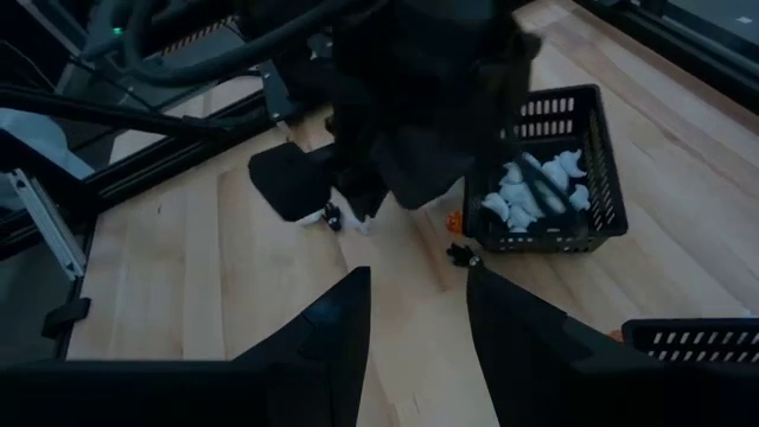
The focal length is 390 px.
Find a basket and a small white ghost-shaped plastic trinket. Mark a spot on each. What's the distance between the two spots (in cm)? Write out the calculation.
Basket: at (562, 119), depth ≈ 36.7 cm
Small white ghost-shaped plastic trinket: at (493, 202), depth ≈ 35.2 cm
Offset in the image plane ≈ 10.6 cm
Depth offset = 36.7 − 35.2 = 1.5 cm
Total distance = √(offset in the image plane² + depth offset²) = √(10.6² + 1.5²) = 10.7 cm
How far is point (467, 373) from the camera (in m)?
0.291
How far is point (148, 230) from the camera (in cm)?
50.1
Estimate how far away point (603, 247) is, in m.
0.313
